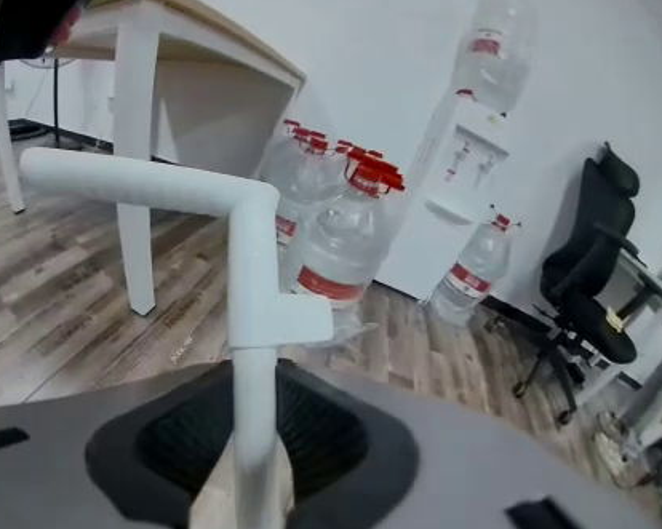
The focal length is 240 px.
Need the farther of the spot at pixel (370, 34) and the spot at pixel (248, 157) from the camera. The spot at pixel (248, 157)
i need the depth for the spot at pixel (336, 168) Roughly 708 millimetres
What's the depth to the spot at pixel (285, 43)? Roughly 851 millimetres
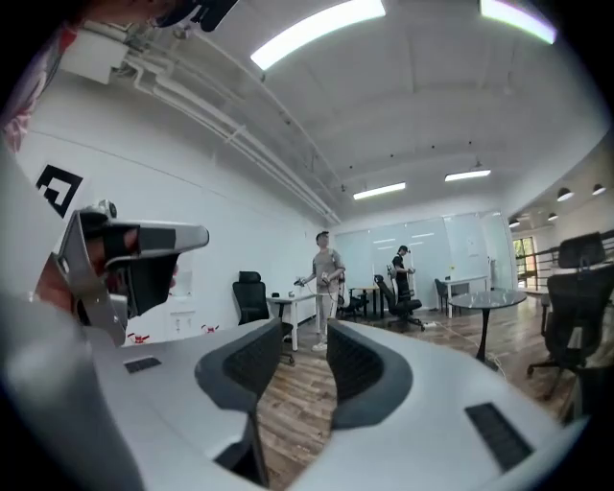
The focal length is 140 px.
Need the farther of the spot at pixel (388, 245) and the spot at pixel (269, 241) from the camera. The spot at pixel (388, 245)
i need the depth for the spot at pixel (405, 230) Roughly 3463 millimetres
What's the depth to the spot at pixel (410, 191)? Roughly 3468 millimetres
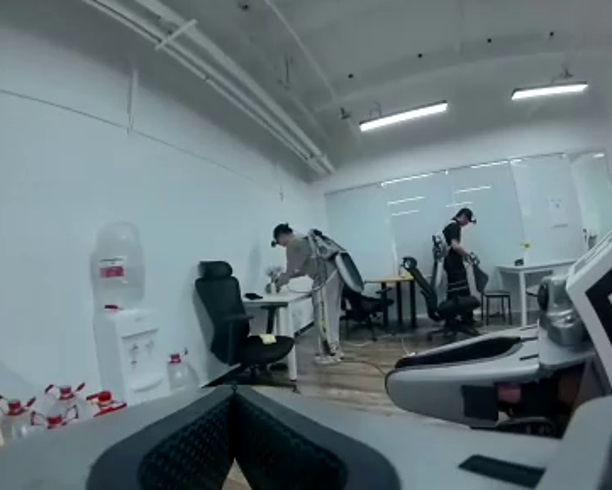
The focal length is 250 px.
Need the farther of the spot at pixel (448, 117) and the spot at pixel (136, 68) from the camera. The spot at pixel (448, 117)
i need the depth for the spot at pixel (338, 80) Roughly 3602 millimetres
What's the depth to the spot at pixel (58, 151)? Roughly 933 millimetres
